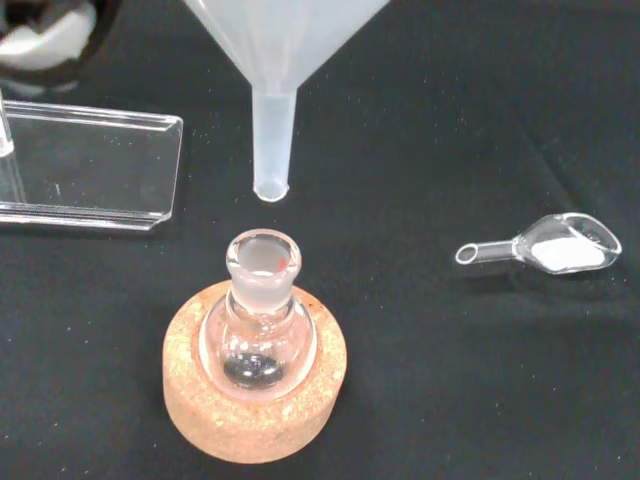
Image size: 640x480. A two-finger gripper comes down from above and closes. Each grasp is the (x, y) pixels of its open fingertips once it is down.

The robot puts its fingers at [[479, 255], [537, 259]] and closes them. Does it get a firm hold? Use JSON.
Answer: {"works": false, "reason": "too_narrow"}

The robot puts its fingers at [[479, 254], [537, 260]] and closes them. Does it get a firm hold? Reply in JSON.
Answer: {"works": false, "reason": "too_narrow"}

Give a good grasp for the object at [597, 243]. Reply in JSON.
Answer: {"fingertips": [[493, 235], [525, 280]]}

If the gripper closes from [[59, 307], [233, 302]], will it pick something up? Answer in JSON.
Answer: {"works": false, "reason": "finger_hits_object"}

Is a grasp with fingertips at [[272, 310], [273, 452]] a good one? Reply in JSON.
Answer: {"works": false, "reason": "finger_hits_object"}

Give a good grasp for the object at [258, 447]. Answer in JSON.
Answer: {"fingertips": [[175, 310], [336, 301]]}

